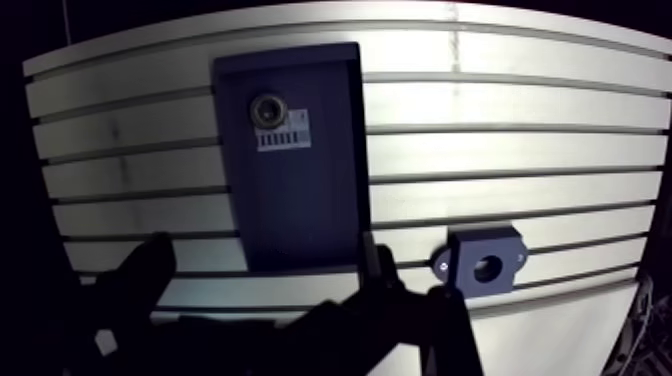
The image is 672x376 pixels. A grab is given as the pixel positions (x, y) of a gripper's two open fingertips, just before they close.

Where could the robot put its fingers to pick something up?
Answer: [[247, 90], [290, 134]]

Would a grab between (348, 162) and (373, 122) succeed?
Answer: No

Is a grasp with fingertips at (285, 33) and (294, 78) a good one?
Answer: Yes

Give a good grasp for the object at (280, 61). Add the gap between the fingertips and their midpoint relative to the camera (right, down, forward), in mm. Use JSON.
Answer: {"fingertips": [[346, 158], [377, 155]], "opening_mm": 30, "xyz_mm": [28, -38, 355]}

